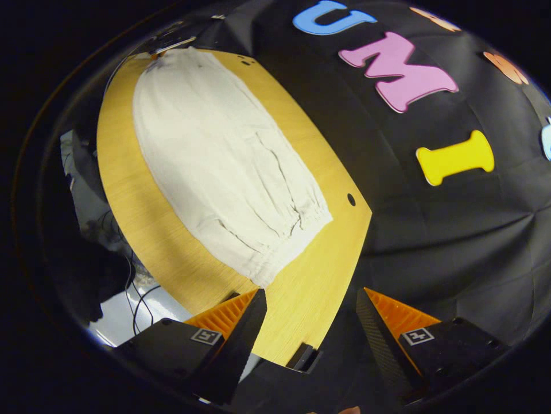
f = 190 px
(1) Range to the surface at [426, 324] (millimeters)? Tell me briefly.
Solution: The camera is 56 mm from the surface at [426, 324].
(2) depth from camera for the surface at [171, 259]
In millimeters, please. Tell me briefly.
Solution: Around 197 mm.
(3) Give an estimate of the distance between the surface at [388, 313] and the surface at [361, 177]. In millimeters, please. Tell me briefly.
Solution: The distance is about 739 mm.
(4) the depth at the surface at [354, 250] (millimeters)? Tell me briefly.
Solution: Looks like 481 mm.
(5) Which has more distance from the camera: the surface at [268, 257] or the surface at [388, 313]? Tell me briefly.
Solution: The surface at [268, 257] is more distant.
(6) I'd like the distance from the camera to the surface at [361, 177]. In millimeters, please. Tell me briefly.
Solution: About 721 mm from the camera.
